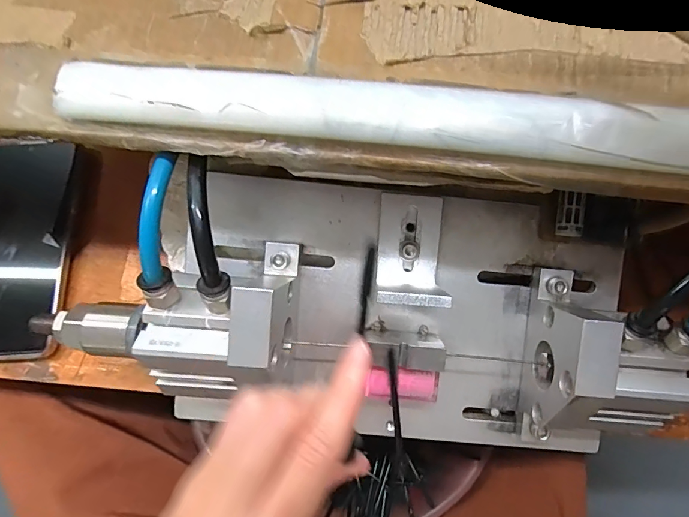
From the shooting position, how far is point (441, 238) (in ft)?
0.815

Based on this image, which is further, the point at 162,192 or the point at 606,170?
the point at 162,192

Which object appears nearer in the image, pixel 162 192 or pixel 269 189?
pixel 162 192

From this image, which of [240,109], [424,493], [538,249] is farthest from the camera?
[424,493]

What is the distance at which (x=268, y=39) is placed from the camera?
7.57 inches

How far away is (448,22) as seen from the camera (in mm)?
187

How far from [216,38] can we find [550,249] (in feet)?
0.717

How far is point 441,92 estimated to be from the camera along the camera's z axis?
0.529 feet

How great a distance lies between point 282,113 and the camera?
0.168m

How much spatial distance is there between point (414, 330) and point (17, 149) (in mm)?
334

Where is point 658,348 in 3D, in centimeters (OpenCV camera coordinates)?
(16.0, 4.6, 19.1)

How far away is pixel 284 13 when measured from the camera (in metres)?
0.195

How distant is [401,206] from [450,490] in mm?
333

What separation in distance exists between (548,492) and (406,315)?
0.904 ft

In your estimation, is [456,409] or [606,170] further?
[456,409]

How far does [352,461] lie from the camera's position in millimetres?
181

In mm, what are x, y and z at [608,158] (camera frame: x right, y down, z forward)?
(107, -41, 154)

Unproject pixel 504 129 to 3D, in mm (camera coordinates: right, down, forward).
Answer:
(64, -52, 155)

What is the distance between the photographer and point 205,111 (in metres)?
0.172

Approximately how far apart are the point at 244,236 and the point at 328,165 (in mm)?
101

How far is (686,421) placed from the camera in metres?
0.260

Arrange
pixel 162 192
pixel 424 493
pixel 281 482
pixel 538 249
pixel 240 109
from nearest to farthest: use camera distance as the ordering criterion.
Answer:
pixel 281 482, pixel 240 109, pixel 162 192, pixel 538 249, pixel 424 493

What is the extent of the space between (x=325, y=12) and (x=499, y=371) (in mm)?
228
